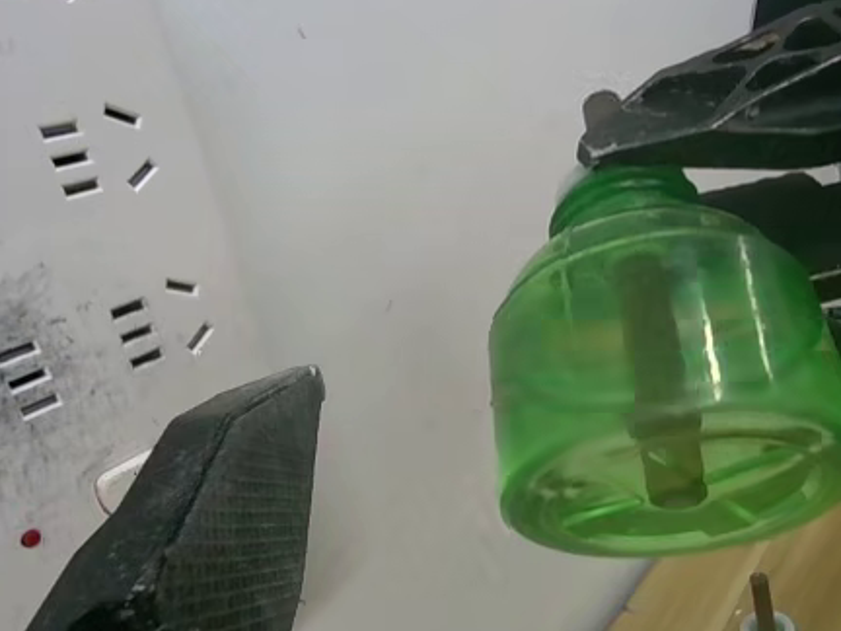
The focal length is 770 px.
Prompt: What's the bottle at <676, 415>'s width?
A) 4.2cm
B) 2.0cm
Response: A) 4.2cm

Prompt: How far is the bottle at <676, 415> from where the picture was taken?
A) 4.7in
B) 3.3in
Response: B) 3.3in

